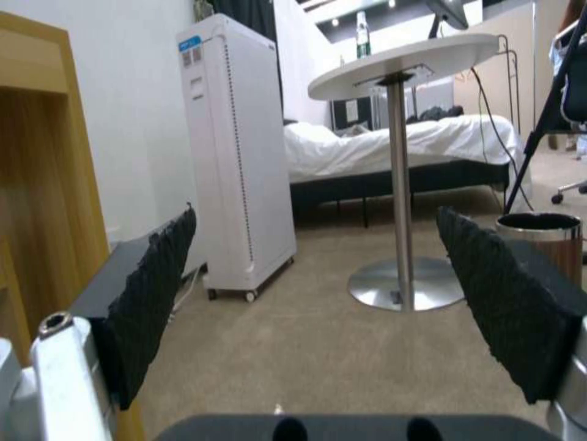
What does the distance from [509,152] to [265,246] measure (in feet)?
5.006

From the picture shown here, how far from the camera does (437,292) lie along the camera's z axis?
119.1 centimetres

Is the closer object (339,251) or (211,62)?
(211,62)

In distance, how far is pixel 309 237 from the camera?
2155mm

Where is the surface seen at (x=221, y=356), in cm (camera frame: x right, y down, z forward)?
(-26.5, 37.7, 105.9)

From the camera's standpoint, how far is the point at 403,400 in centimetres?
77.2

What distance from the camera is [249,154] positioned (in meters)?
1.358

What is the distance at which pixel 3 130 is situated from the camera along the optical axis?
663 millimetres

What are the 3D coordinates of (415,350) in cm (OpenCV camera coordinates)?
(38.3, 31.9, 93.5)

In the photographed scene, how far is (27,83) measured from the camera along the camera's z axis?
526 mm

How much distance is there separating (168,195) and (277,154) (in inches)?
24.71

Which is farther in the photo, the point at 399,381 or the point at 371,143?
the point at 371,143

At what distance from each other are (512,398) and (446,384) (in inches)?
5.81

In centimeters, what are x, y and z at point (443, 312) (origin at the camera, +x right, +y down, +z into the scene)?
(55.0, 26.7, 109.3)

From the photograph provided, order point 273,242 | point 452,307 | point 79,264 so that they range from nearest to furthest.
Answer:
1. point 79,264
2. point 452,307
3. point 273,242

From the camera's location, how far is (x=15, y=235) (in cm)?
70.7

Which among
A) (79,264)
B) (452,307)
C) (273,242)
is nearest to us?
(79,264)

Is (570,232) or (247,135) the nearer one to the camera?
(570,232)

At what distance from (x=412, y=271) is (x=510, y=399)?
1.945 feet

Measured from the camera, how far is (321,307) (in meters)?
1.256

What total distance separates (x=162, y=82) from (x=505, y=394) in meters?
1.773

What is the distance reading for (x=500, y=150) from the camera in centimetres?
182.0

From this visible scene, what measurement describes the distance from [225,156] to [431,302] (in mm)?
951
